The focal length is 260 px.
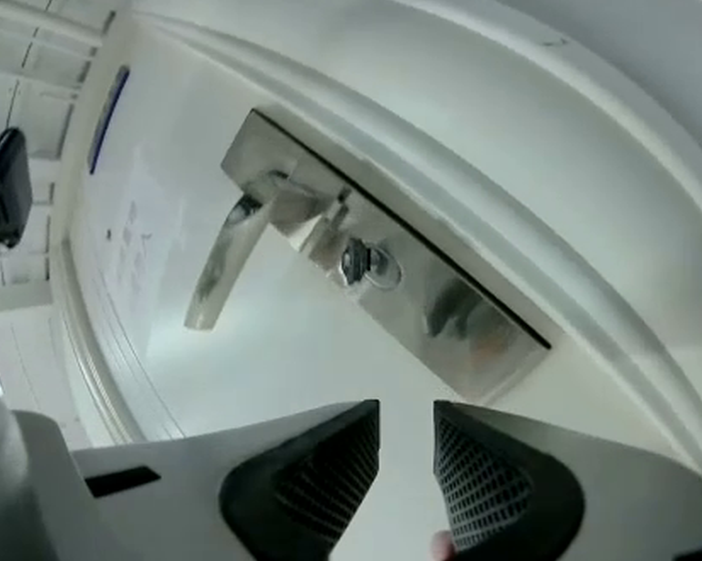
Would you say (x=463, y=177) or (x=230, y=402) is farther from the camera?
(x=230, y=402)

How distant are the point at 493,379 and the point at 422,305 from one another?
7.2 centimetres

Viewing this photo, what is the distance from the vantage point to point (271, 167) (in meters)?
0.213

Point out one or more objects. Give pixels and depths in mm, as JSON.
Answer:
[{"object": "handle", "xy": [233, 252], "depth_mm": 177}, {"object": "lock", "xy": [357, 260], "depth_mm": 181}]

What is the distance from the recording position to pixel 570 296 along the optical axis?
3.91 inches

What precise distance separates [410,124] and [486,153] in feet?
0.148

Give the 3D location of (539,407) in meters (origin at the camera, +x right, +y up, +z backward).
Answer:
(0.126, -0.090, -0.136)

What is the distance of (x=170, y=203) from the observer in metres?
0.312

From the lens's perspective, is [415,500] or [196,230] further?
[196,230]

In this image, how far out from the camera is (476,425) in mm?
75

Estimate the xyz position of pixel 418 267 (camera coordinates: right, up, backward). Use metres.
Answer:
(0.044, 0.008, -0.161)

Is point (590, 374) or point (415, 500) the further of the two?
point (415, 500)

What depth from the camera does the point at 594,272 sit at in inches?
3.49

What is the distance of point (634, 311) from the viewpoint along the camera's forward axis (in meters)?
0.079

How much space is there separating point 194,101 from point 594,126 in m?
0.407

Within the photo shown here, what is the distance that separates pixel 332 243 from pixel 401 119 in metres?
0.097

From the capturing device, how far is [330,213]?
0.185m

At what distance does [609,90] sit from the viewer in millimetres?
61
